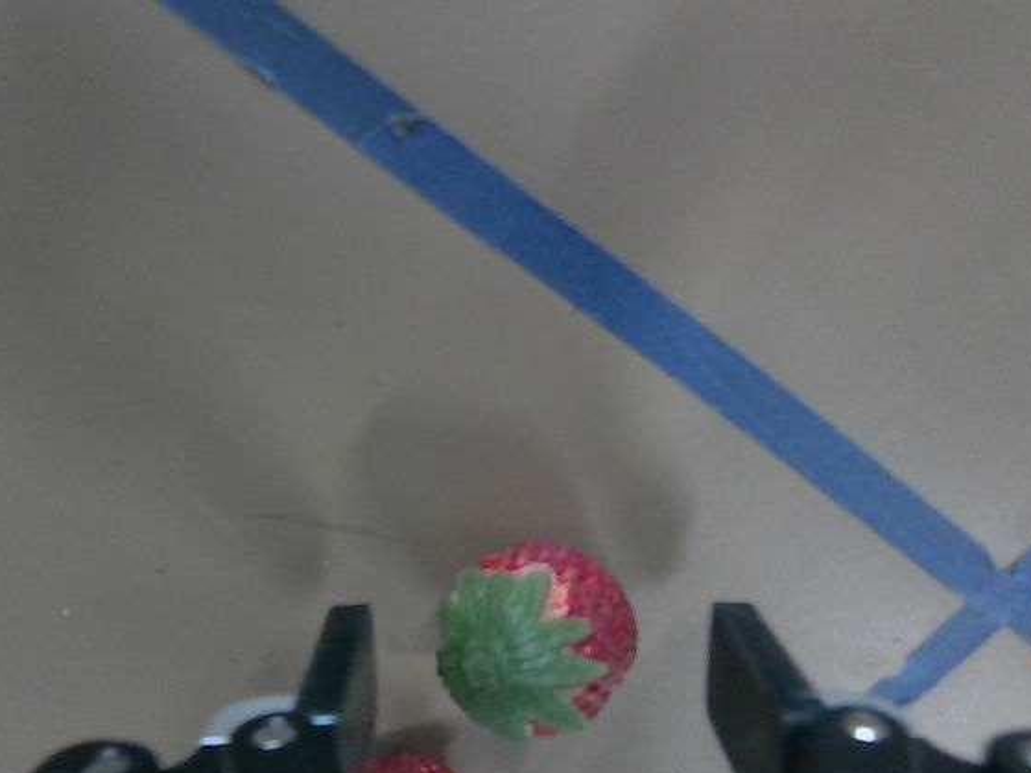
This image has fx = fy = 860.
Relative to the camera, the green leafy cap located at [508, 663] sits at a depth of thirteen centimetres.
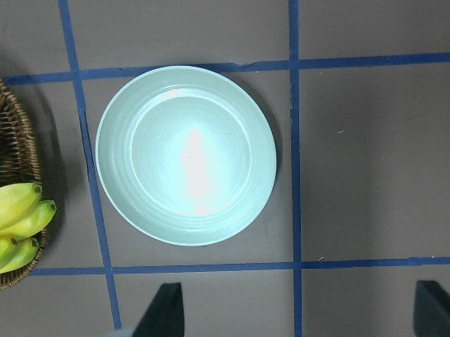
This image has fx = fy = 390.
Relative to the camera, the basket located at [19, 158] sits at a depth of forty-four centimetres.
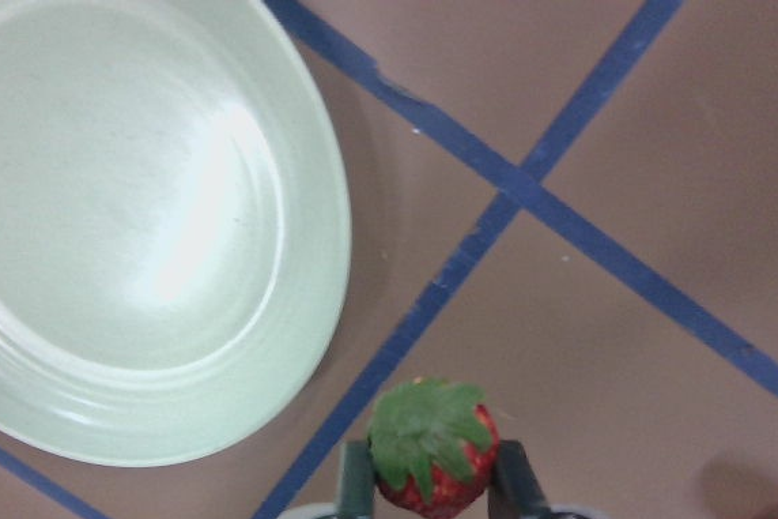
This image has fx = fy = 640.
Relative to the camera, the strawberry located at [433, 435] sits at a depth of fourteen centimetres.
